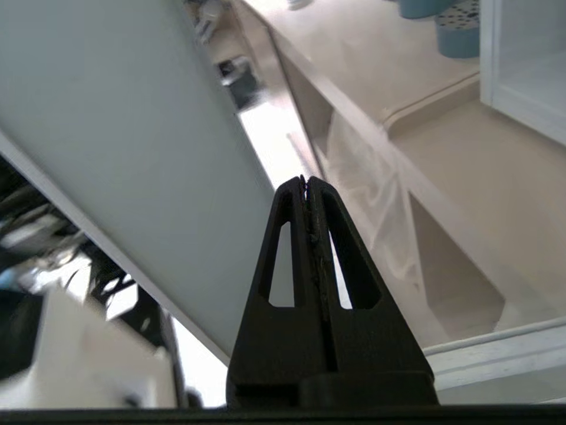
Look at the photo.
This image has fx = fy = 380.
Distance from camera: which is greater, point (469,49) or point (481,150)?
point (469,49)
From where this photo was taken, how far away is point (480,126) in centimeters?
approximately 53.7 centimeters
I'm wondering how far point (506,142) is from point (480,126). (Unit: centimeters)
approximately 5.0 centimeters
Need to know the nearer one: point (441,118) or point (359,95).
point (441,118)
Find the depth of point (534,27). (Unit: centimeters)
approximately 44.7 centimeters
